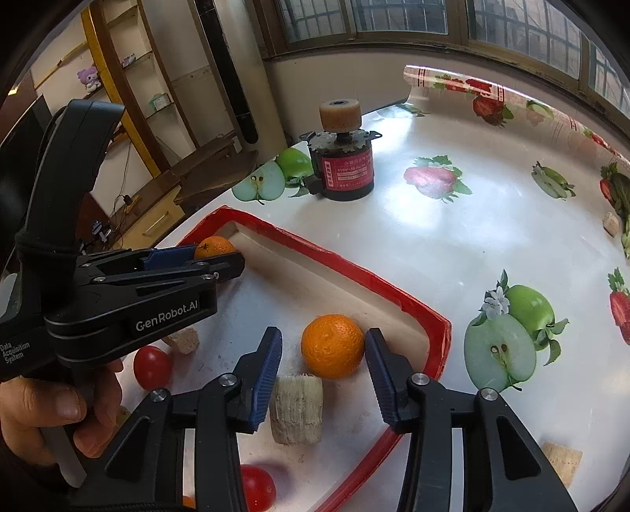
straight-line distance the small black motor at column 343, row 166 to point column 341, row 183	18 millimetres.
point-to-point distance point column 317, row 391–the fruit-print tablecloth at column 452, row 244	147 millimetres.
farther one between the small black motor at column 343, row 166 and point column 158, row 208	Point column 158, row 208.
